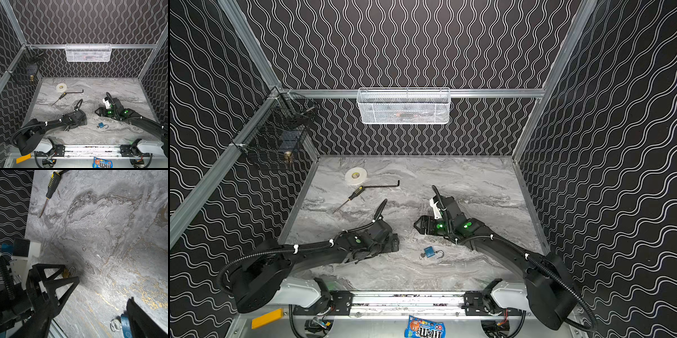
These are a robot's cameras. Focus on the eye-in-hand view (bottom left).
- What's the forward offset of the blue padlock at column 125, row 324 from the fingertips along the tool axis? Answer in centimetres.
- Approximately 3.3 centimetres.
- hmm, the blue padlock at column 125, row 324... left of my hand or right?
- Right.
